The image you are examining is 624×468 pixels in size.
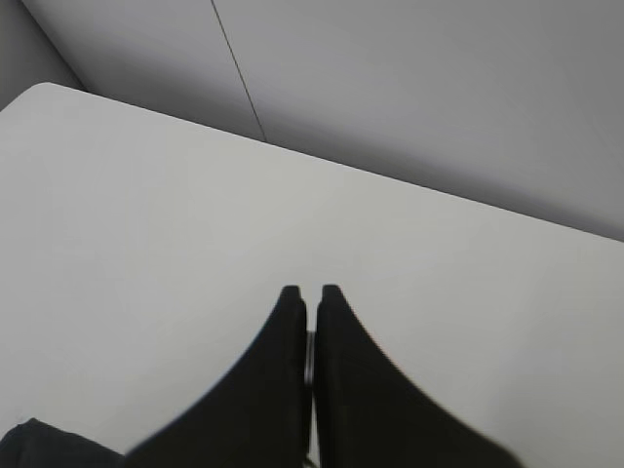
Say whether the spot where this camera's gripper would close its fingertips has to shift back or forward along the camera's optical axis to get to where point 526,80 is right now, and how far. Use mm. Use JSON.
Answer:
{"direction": "forward", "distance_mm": 184}

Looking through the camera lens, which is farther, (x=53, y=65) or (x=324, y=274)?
(x=53, y=65)

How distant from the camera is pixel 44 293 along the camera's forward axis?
43.0cm

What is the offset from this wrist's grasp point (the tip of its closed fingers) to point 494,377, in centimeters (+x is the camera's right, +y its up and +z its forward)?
(12.2, -8.3, 20.2)

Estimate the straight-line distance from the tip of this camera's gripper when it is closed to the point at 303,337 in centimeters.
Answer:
3.0

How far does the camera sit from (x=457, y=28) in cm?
30.1

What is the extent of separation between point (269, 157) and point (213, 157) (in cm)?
6.1

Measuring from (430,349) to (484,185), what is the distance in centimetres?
15.4

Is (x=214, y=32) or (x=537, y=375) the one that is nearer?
(x=537, y=375)

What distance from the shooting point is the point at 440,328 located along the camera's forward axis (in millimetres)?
348

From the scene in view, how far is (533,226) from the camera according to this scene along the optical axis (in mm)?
380

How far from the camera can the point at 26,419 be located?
1.202 ft

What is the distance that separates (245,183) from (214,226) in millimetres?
53

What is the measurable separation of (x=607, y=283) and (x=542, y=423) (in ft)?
0.373

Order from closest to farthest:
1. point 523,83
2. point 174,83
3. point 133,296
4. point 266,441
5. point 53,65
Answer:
point 266,441, point 523,83, point 133,296, point 174,83, point 53,65

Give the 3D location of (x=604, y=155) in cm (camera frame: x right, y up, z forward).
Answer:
(19.2, 4.0, 32.0)

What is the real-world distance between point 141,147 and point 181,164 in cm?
5.9

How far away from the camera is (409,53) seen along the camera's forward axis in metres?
0.337

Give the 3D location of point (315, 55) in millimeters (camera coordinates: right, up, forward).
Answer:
(1, 131, 390)

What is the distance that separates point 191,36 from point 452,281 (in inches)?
13.04

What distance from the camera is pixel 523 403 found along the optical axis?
31.2 centimetres

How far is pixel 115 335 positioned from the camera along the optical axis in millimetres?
394

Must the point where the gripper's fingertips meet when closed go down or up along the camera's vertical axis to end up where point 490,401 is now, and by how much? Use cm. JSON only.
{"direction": "down", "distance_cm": 9.6}

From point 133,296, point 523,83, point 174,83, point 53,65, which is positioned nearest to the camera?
point 523,83

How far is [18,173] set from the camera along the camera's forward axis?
1.734 feet

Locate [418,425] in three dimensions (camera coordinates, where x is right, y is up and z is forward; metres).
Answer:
(0.014, -0.028, 0.064)

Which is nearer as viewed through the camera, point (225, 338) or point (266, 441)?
point (266, 441)
